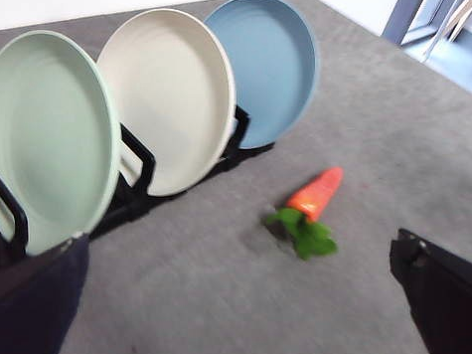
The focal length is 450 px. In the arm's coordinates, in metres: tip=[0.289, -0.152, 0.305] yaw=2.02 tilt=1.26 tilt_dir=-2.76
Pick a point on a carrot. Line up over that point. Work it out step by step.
Carrot: at (311, 199)
Spot straight below the gripper: below the image
Error right in the image ≈ 0.133 m
Error up in the image ≈ 0.292 m
Image right, in the arm's axes = (cos(yaw), sin(yaw)) = (cos(2.02), sin(2.02)) = (-0.434, 0.901)
Image up, in the arm's axes = (-sin(yaw), cos(yaw)) = (-0.901, -0.434)
Move = error right × image right + error up × image up = 0.133 × (-0.434, 0.901) + 0.292 × (-0.901, -0.434) = (-0.321, -0.007) m
Target = tip + move = (0.289, -0.152) + (-0.321, -0.007) = (-0.032, -0.159) m
Length of the move = √((-0.321)² + (-0.007)²) = 0.321 m
Lined up before the move (within 0.02 m)? 0.321 ≥ 0.02, so no
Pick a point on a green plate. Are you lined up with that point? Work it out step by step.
Green plate: at (47, 131)
Spot straight below the gripper: below the image
Error right in the image ≈ -0.152 m
Error up in the image ≈ 0.265 m
Image right, in the arm's axes = (cos(yaw), sin(yaw)) = (cos(2.02), sin(2.02)) = (-0.434, 0.901)
Image up, in the arm's axes = (-sin(yaw), cos(yaw)) = (-0.901, -0.434)
Move = error right × image right + error up × image up = -0.152 × (-0.434, 0.901) + 0.265 × (-0.901, -0.434) = (-0.173, -0.252) m
Target = tip + move = (0.289, -0.152) + (-0.173, -0.252) = (0.116, -0.404) m
Length of the move = √((-0.173)² + (-0.252)²) = 0.306 m
Lined up (within 0.02 m)? 0.306 ≥ 0.02, so no
